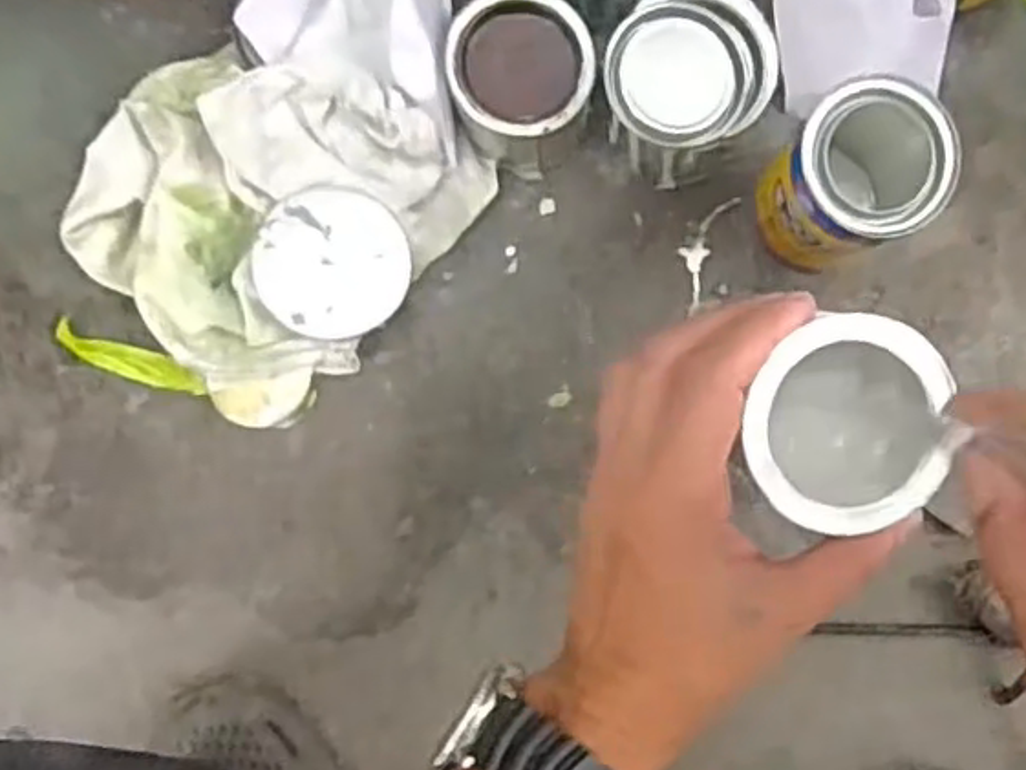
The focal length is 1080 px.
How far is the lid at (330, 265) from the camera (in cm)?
56.8
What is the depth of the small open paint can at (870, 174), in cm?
56.0
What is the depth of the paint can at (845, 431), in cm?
41.1
